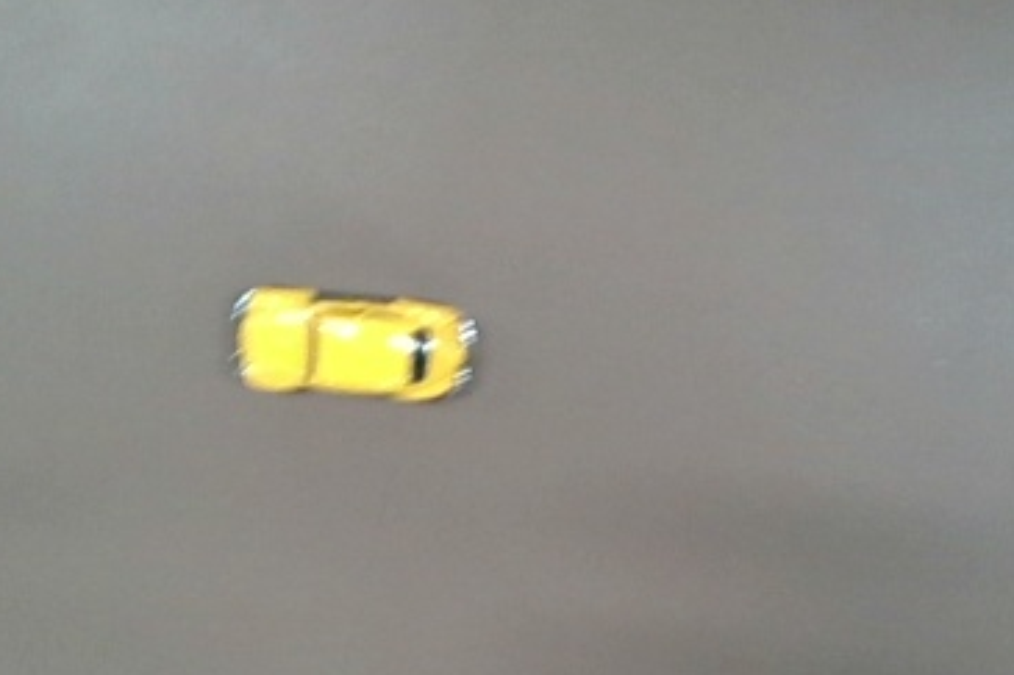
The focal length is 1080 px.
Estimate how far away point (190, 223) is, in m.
0.515
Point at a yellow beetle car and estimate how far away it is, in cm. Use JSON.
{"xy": [295, 337], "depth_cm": 49.5}
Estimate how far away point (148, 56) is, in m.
0.501
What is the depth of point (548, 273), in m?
0.523
